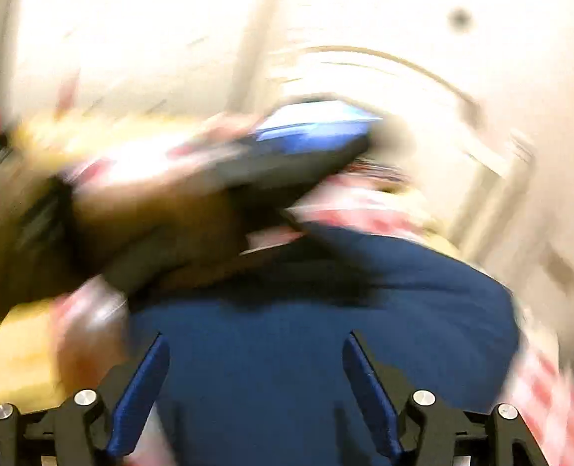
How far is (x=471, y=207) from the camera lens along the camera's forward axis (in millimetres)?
1055

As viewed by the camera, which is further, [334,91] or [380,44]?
[334,91]

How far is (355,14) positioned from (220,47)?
39.76 inches

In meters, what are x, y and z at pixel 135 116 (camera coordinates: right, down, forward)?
(-0.954, -0.775, 1.708)

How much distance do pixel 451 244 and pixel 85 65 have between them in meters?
2.219

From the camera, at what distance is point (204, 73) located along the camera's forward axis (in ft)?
6.284

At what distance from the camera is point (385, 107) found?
1272mm

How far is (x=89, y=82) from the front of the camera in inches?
58.22

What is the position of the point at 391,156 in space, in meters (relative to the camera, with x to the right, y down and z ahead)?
(0.471, -0.347, 1.296)

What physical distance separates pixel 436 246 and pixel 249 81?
5.510 feet

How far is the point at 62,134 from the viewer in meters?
1.132

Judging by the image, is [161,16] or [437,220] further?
[161,16]

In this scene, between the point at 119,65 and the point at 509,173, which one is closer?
the point at 509,173

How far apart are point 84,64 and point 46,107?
36.3 centimetres

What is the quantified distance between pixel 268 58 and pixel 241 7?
0.528 meters

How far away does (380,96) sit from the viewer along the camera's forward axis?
1.276 metres

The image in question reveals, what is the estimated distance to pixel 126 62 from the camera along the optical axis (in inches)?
61.40

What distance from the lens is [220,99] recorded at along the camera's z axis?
2095 mm

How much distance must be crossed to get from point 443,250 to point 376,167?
1.318 feet

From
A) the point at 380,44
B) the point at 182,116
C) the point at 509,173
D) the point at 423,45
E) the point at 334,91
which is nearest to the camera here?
the point at 509,173

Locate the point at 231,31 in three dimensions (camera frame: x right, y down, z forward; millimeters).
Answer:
(-353, -1460, 1832)

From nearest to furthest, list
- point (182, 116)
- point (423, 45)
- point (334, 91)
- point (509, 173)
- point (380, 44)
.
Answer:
point (509, 173) < point (423, 45) < point (380, 44) < point (334, 91) < point (182, 116)

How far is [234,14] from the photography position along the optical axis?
1.763 m
